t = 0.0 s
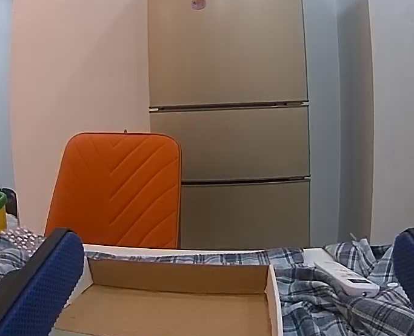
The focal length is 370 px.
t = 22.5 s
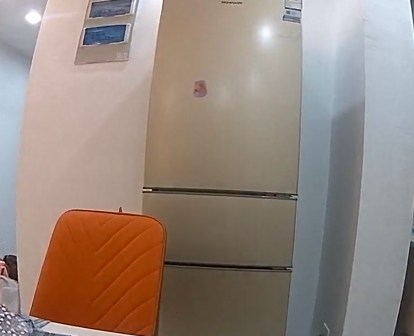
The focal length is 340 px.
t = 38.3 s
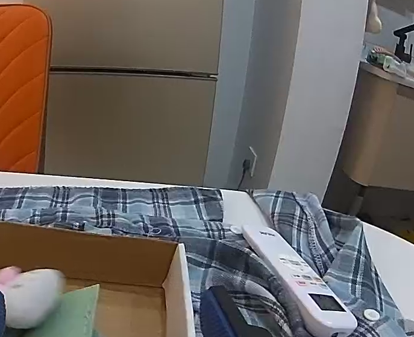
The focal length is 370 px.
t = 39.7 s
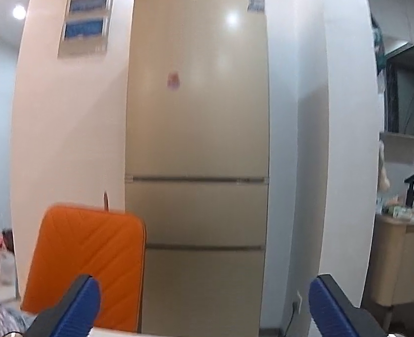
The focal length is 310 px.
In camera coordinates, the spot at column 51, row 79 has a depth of 1.60 metres.
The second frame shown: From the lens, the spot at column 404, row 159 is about 1.14 metres away.
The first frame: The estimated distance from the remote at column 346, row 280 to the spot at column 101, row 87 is 1.59 metres.
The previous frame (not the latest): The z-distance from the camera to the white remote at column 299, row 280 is 0.24 metres.
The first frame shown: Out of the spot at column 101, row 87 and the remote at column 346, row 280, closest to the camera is the remote at column 346, row 280.
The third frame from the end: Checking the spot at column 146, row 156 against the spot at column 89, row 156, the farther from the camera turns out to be the spot at column 89, row 156.
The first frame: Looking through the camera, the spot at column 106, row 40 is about 1.69 metres away.
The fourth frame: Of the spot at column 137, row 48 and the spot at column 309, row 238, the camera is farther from the spot at column 309, row 238.
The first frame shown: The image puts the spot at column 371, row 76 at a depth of 1.21 metres.
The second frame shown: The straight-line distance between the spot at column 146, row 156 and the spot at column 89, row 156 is 0.69 metres.
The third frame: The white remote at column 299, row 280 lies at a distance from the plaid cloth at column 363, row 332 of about 0.06 metres.
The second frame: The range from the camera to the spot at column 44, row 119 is 1.74 metres.
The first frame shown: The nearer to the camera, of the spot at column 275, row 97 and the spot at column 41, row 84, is the spot at column 275, row 97.
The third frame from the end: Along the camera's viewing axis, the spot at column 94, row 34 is 1.75 metres out.
